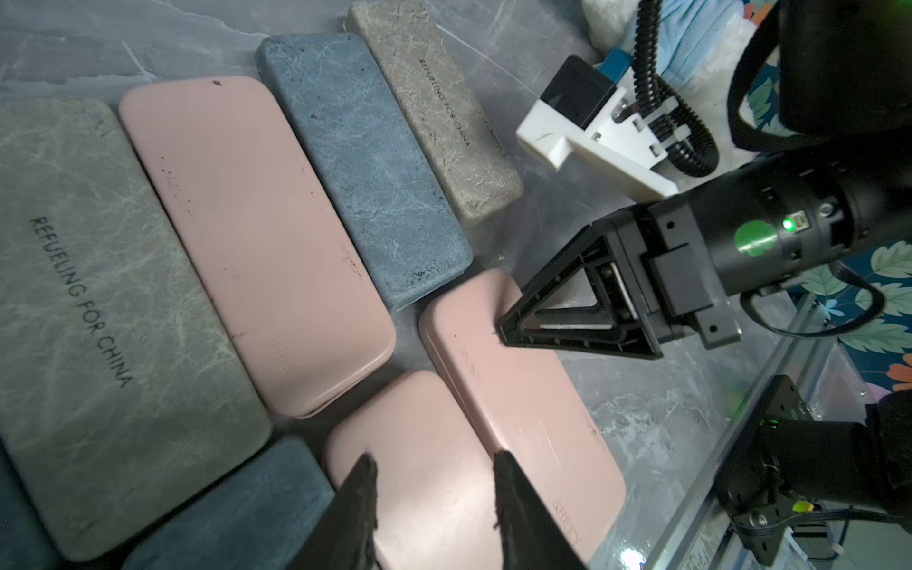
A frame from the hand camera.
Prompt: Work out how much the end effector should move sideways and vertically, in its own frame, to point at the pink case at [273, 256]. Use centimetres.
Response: 8.2 to the left, 3.1 up

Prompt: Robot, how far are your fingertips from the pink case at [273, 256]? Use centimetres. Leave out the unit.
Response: 11.7

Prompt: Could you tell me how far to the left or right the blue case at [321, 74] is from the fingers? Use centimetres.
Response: 7.3 to the left

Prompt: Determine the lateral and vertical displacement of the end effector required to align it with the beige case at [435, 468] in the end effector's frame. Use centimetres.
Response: 0.5 to the left, 5.7 down

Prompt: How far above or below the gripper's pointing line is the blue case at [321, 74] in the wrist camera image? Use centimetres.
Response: 10.7 up

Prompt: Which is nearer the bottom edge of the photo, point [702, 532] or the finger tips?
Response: point [702, 532]

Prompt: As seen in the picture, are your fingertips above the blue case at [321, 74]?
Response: no

